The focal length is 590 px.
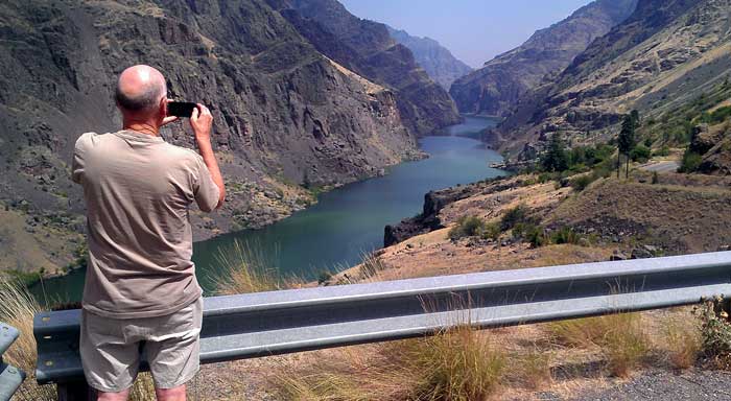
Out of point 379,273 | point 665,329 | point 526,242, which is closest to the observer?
point 665,329

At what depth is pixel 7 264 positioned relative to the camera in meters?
55.2

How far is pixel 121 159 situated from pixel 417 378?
1.97 m

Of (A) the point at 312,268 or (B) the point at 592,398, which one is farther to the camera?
(A) the point at 312,268

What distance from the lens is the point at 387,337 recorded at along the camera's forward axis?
339cm

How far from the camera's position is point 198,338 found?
280 centimetres

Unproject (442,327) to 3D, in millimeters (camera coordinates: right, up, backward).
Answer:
(446, -738, -3457)

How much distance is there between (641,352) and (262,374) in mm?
2487

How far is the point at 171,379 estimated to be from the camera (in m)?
2.57

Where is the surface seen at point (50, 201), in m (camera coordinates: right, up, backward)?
(-38.60, -0.06, -72.88)

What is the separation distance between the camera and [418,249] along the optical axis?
2862cm

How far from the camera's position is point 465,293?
11.8ft

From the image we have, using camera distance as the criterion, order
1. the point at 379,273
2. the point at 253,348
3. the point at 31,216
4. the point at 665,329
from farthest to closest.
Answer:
1. the point at 31,216
2. the point at 379,273
3. the point at 665,329
4. the point at 253,348

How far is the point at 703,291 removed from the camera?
4.07 m

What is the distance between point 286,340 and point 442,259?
18.3 metres

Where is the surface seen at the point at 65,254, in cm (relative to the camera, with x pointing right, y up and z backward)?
(-3133, -561, -6203)

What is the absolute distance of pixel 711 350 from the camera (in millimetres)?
3965

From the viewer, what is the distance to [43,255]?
6016 cm

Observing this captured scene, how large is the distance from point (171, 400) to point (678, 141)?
53.9 meters

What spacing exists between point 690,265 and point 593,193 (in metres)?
26.8

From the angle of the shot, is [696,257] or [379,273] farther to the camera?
[379,273]

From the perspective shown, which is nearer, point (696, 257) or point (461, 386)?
point (461, 386)

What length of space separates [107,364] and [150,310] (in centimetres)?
34
